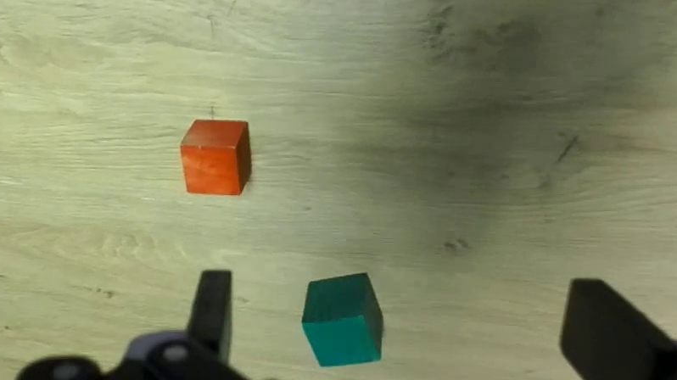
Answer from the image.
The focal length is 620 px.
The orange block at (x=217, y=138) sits 17 in from the camera.
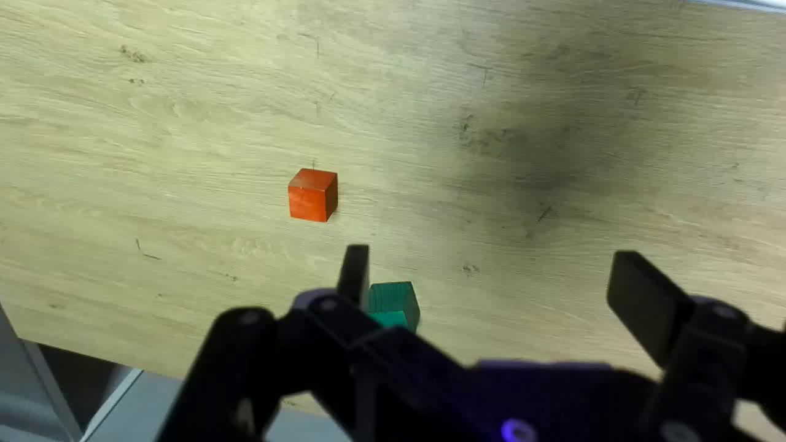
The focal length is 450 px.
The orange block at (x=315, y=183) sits 18 in from the camera.
